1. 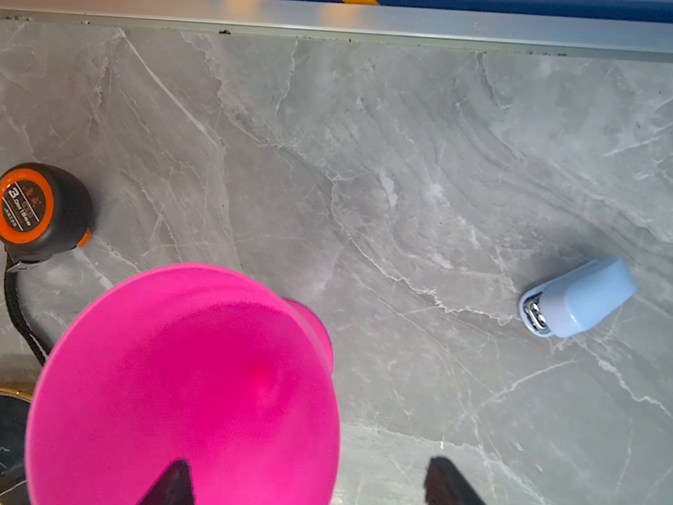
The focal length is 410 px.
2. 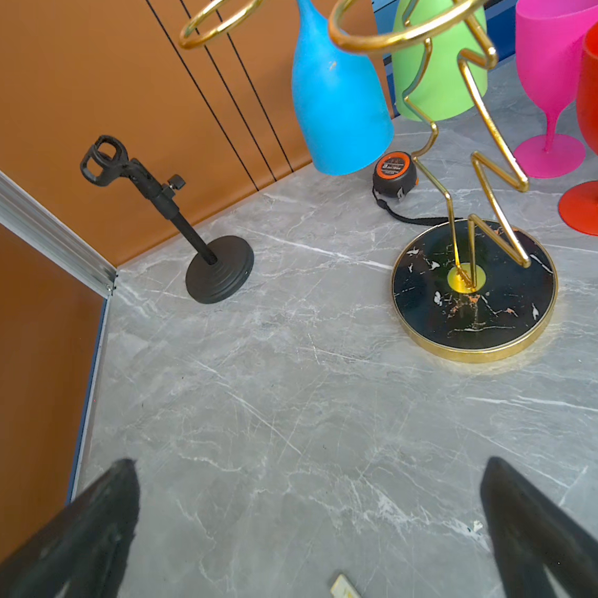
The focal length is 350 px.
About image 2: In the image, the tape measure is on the right.
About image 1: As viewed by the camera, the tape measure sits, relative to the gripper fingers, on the left.
